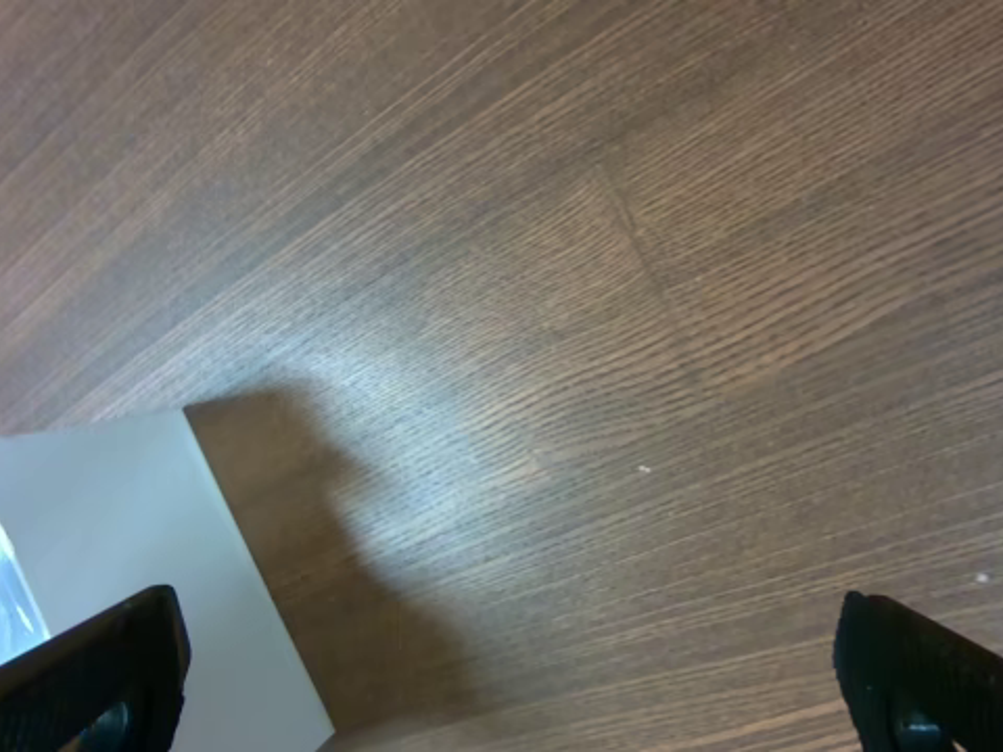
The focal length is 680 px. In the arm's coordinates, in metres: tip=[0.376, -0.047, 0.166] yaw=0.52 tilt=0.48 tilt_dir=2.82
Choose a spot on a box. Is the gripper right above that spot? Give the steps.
Box: at (101, 498)
Where the gripper would land: (683, 430)
Error right in the image ≈ -0.241 m
Error up in the image ≈ -0.036 m
Image right, in the arm's axes = (cos(yaw), sin(yaw)) = (cos(0.52), sin(0.52)) = (0.868, 0.497)
Image up, in the arm's axes = (-sin(yaw), cos(yaw)) = (-0.497, 0.868)
Move = error right × image right + error up × image up = -0.241 × (0.868, 0.497) + (-0.036) × (-0.497, 0.868) = (-0.191, -0.151) m
New position = tip + move = (0.376, -0.047) + (-0.191, -0.151) = (0.185, -0.198) m
Distance to move = √((-0.191)² + (-0.151)²) = 0.243 m
Lined up (within 0.02 m)? 0.243 ≥ 0.02, so no
